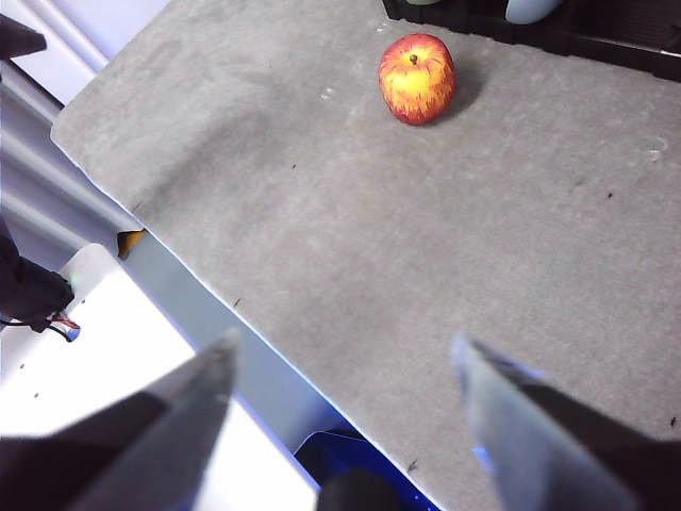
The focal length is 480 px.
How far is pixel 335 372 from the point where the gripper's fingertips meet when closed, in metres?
0.254

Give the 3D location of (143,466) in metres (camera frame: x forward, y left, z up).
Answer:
(0.081, 0.035, -0.036)

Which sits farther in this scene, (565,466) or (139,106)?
(139,106)

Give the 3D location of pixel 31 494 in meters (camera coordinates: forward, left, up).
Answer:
(0.055, 0.037, -0.028)

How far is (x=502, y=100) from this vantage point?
1.456ft

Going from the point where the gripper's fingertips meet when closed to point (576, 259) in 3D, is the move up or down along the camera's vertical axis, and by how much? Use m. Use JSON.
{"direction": "up", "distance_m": 0.022}

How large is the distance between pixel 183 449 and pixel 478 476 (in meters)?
0.264

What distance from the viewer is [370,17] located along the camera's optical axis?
578mm

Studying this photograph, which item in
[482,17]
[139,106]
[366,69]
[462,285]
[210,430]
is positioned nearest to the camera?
[210,430]

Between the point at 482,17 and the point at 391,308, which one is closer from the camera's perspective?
the point at 391,308

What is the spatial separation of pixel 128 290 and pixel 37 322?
0.103 meters

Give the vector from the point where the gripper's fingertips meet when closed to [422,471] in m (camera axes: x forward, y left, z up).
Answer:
(0.189, -0.050, -0.120)

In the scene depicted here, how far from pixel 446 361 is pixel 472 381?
241 mm

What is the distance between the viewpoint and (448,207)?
0.411 metres

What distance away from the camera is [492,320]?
0.352 meters

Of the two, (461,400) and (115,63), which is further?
(115,63)

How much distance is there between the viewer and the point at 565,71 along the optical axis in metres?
0.432

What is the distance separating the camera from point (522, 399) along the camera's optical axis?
0.095 metres

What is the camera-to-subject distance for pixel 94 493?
68 mm

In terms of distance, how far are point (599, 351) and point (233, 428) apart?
0.279 m

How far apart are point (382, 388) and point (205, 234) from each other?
0.260 meters

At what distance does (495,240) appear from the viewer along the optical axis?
0.381m

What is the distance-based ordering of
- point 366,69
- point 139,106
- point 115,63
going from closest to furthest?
point 366,69 → point 139,106 → point 115,63

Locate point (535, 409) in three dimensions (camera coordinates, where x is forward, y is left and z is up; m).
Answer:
(0.091, -0.035, -0.029)

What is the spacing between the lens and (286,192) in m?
0.493

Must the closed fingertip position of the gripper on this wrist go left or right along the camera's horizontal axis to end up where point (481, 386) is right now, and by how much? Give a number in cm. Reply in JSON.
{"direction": "right", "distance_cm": 3.1}

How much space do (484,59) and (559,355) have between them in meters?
0.302
